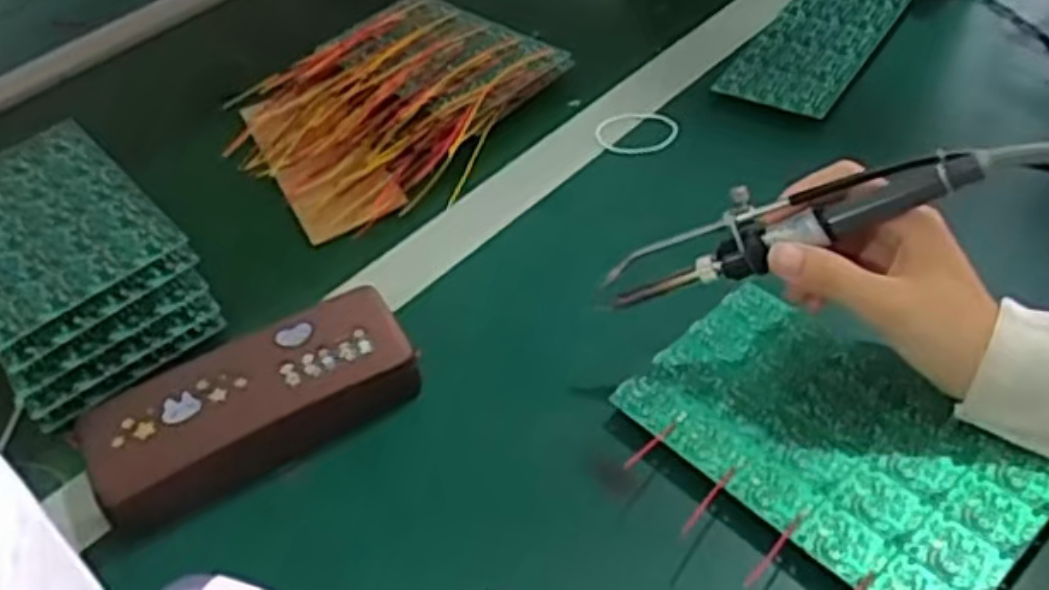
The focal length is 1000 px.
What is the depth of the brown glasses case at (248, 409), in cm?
49.2
